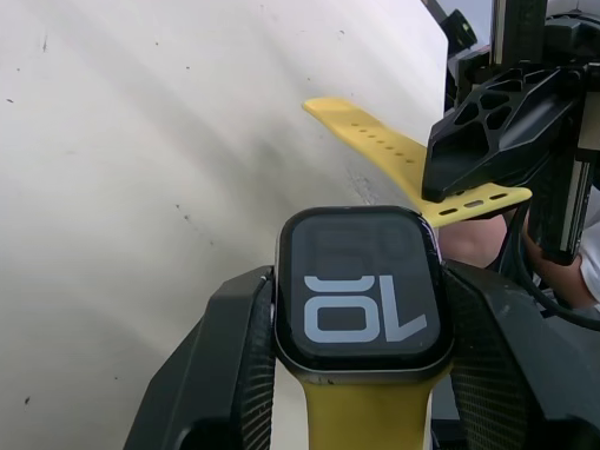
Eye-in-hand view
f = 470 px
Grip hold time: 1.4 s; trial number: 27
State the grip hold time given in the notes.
The grip hold time is 1.4 s.
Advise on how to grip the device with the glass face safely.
Hold it by the sides of its case with gentle pressure, and keep hard edges off the glass.
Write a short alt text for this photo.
Robot gripper holding a smartwatch with a yellow band
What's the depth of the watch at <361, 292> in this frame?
Approx. 9.1 cm.
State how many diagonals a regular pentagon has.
A regular pentagon has five diagonals.
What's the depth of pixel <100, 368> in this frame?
Approx. 11.5 cm.
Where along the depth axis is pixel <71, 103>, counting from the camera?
Approx. 14.2 cm.
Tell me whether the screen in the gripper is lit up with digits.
Yes, the screen is showing digits.
